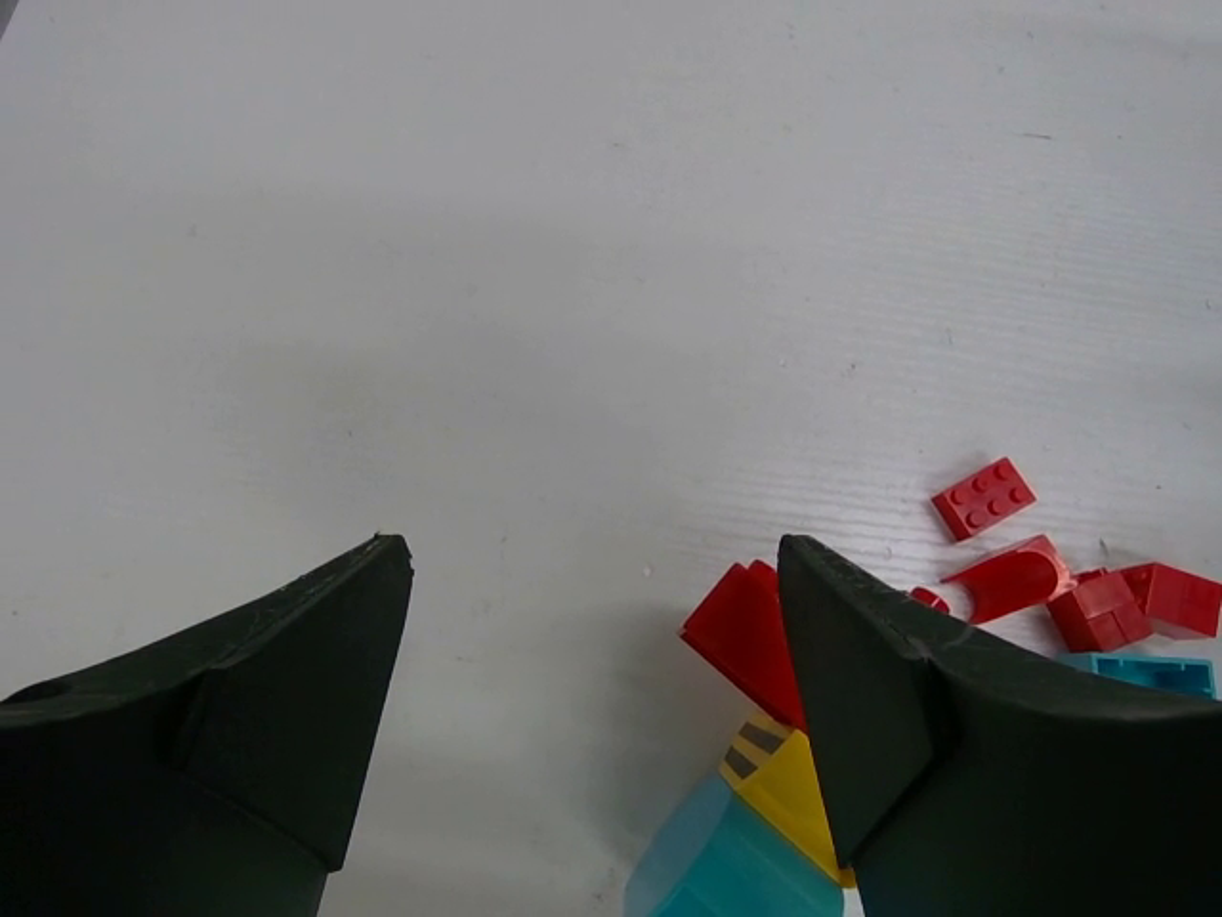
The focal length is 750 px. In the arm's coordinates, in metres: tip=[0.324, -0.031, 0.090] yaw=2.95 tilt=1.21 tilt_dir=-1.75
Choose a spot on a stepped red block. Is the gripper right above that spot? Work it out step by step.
Stepped red block: at (1180, 602)
Where the gripper would land: (604, 606)
Gap right in the picture: about 0.160 m
Gap up in the picture: about -0.002 m
Picture right, in the arm's axes = (cos(yaw), sin(yaw)) = (cos(2.95), sin(2.95)) = (-0.982, 0.190)
Picture up, in the arm's axes = (-sin(yaw), cos(yaw)) = (-0.190, -0.982)
Move = gap right * picture right + gap up * picture up = 0.160 * (-0.982, 0.190) + (-0.002) * (-0.190, -0.982) = (-0.157, 0.032) m
Target = tip + move = (0.324, -0.031) + (-0.157, 0.032) = (0.167, 0.001) m
Length of the move = sqrt((-0.157)^2 + 0.032^2) = 0.160 m
Lined up (within 0.02 m)? 0.160 >= 0.02, so no
